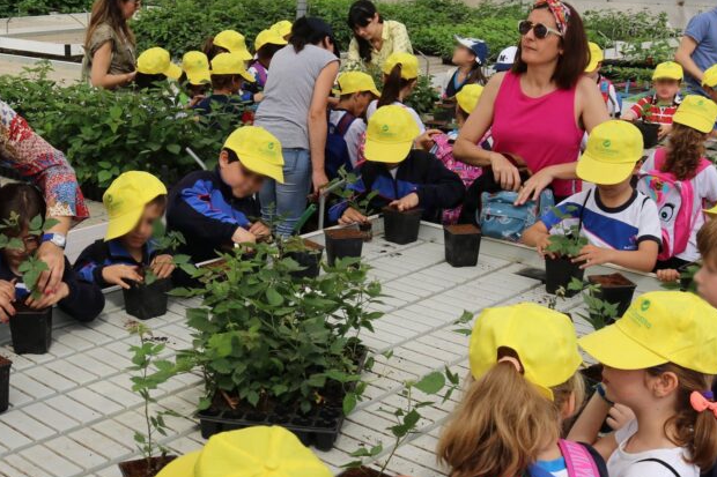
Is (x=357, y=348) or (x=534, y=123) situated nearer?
(x=357, y=348)

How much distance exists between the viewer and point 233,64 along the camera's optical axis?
643 centimetres

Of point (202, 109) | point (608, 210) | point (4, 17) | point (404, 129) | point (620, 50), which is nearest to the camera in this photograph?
point (608, 210)

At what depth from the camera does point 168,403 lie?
308 centimetres

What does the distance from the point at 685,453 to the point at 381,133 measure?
3.14 m

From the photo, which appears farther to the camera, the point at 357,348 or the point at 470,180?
the point at 470,180

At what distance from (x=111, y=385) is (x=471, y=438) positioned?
156cm

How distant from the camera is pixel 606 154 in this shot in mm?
4187

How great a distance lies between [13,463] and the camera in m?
2.69

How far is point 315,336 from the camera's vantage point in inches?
113

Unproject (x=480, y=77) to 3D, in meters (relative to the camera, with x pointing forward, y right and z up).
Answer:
(7.62, 0.91, 1.19)

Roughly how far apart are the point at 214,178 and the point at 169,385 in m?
1.43

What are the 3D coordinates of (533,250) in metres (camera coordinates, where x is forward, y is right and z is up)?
(4.54, 0.77, -0.05)

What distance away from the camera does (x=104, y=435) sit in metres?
2.86

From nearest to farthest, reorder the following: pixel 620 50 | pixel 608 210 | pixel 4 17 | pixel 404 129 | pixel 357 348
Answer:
pixel 357 348 < pixel 608 210 < pixel 404 129 < pixel 620 50 < pixel 4 17

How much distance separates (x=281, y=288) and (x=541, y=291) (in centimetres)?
146

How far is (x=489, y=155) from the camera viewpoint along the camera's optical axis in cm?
456

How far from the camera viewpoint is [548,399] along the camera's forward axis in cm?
217

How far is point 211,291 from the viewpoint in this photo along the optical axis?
3.07m

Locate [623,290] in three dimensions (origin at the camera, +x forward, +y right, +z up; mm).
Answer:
(3783, 974, -191)

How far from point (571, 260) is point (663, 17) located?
12.9 meters

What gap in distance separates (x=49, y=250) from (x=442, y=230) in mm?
2066
